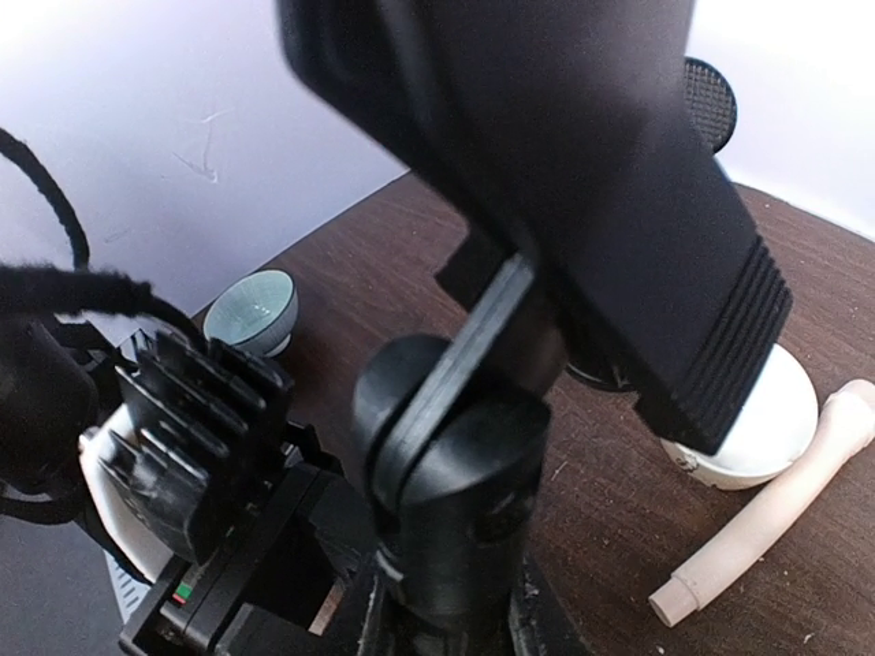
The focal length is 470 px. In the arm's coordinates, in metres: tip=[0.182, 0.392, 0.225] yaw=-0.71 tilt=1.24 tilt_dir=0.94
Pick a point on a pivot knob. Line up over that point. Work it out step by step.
Pivot knob: pixel (458, 443)
Where the gripper would land: (451, 573)
Error right in the image: about 0.015 m
Error up in the image: about -0.003 m
Image right, in the arm's axes = (cos(yaw), sin(yaw)) = (cos(-0.71), sin(-0.71)) = (0.758, -0.652)
Image up, in the arm's axes = (-sin(yaw), cos(yaw)) = (0.652, 0.758)
Move = error right * image right + error up * image up = 0.015 * (0.758, -0.652) + (-0.003) * (0.652, 0.758) = (0.009, -0.012) m
New position = tip + move = (0.182, 0.392) + (0.009, -0.012) = (0.191, 0.380) m
Distance to move = sqrt(0.009^2 + (-0.012)^2) = 0.015 m
Lined up to begin with (within 0.02 m)? 0.015 < 0.02, so yes
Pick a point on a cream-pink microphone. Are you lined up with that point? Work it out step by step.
Cream-pink microphone: pixel (769, 510)
Where the gripper would land: (451, 573)
Error right in the image: about 0.162 m
Error up in the image: about 0.054 m
Image right, in the arm's axes = (cos(yaw), sin(yaw)) = (cos(-0.71), sin(-0.71)) = (0.758, -0.652)
Image up, in the arm's axes = (-sin(yaw), cos(yaw)) = (0.652, 0.758)
Move = error right * image right + error up * image up = 0.162 * (0.758, -0.652) + 0.054 * (0.652, 0.758) = (0.158, -0.065) m
New position = tip + move = (0.182, 0.392) + (0.158, -0.065) = (0.340, 0.327) m
Distance to move = sqrt(0.158^2 + (-0.065)^2) = 0.171 m
Lined up (within 0.02 m)? 0.171 >= 0.02, so no
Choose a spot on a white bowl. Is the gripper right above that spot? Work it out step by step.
White bowl: pixel (751, 435)
Where the gripper would land: (451, 573)
Error right in the image: about 0.178 m
Error up in the image: about 0.117 m
Image right, in the arm's axes = (cos(yaw), sin(yaw)) = (cos(-0.71), sin(-0.71)) = (0.758, -0.652)
Image up, in the arm's axes = (-sin(yaw), cos(yaw)) = (0.652, 0.758)
Move = error right * image right + error up * image up = 0.178 * (0.758, -0.652) + 0.117 * (0.652, 0.758) = (0.211, -0.027) m
New position = tip + move = (0.182, 0.392) + (0.211, -0.027) = (0.393, 0.365) m
Distance to move = sqrt(0.211^2 + (-0.027)^2) = 0.213 m
Lined up (within 0.02 m)? 0.213 >= 0.02, so no
